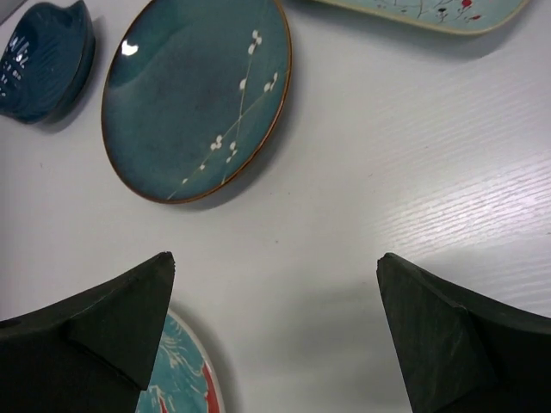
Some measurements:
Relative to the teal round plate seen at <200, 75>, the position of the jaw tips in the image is lower.
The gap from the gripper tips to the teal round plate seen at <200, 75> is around 23.9 cm.
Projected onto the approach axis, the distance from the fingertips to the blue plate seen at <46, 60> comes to 33.3 cm.
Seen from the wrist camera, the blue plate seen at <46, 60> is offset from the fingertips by 28.4 cm left.
